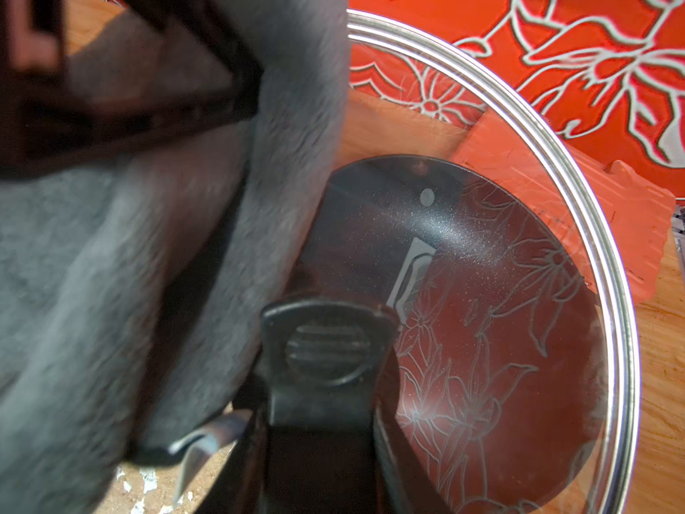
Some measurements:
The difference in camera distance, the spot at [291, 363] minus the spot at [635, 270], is -27.6 cm.
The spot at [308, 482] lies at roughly 7.5 cm from the camera.
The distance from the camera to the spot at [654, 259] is 36.8 cm.
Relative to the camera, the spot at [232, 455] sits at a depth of 7.0 cm.
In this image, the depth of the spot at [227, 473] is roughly 6.5 cm.
